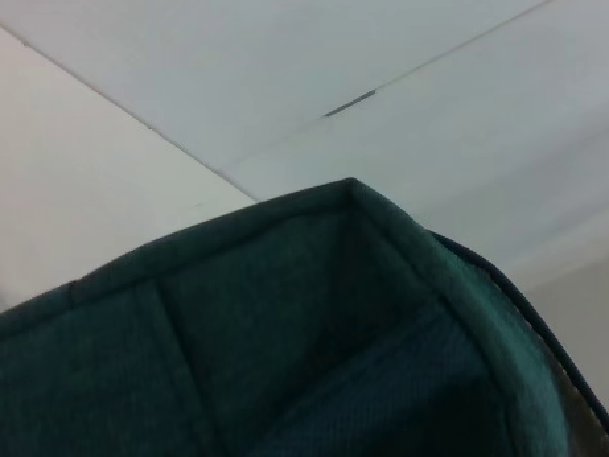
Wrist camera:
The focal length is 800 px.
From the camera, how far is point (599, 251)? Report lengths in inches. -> 54.3 inches
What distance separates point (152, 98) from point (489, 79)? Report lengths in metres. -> 0.275 metres
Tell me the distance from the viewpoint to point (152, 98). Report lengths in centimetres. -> 51.5 centimetres
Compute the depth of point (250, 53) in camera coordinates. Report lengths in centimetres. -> 50.2 centimetres
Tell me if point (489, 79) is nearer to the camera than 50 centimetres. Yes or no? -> no
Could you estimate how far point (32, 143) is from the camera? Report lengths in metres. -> 0.401 metres
